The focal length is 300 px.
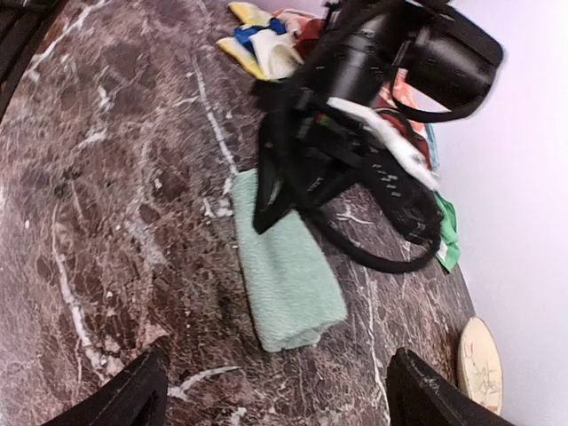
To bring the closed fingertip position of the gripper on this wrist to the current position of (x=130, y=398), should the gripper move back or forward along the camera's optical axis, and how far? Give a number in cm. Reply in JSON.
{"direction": "back", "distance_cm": 2.6}

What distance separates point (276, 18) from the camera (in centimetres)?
48.7

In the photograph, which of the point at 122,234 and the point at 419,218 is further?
the point at 122,234

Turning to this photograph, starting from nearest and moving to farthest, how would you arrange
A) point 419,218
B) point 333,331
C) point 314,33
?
point 419,218, point 333,331, point 314,33

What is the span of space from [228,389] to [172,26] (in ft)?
1.401

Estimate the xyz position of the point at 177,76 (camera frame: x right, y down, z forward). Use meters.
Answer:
(-0.108, -0.151, 0.301)

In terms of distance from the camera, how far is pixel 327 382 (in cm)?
22.5

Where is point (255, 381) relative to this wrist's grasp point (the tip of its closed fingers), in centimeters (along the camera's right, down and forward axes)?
(-1.5, 6.6, 9.8)

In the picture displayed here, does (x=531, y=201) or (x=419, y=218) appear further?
(x=531, y=201)

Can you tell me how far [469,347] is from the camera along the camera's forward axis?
38.8cm

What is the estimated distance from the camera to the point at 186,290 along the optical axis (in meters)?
0.198

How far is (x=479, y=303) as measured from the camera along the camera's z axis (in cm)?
51.0

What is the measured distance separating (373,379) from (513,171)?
50.8 cm

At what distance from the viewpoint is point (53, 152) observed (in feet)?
0.588

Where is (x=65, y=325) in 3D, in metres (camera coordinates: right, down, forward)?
(-0.121, 0.064, 0.138)

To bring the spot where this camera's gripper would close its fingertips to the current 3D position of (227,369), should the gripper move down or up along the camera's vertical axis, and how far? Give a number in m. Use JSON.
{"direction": "down", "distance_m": 0.053}

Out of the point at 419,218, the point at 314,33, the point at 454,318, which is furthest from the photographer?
the point at 314,33

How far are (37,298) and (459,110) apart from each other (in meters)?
0.302

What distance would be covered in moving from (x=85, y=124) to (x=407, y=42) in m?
0.256

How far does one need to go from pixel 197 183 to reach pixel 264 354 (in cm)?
14.8

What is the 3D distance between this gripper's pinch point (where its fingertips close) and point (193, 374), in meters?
0.106

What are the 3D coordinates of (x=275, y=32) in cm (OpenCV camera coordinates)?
(0.0, -31.5, 46.5)

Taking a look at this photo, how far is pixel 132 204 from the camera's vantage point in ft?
0.666

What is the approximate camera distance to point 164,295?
18.7cm

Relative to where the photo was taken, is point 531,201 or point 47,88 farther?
point 531,201

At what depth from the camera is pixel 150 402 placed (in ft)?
0.263

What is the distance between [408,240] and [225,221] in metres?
0.152
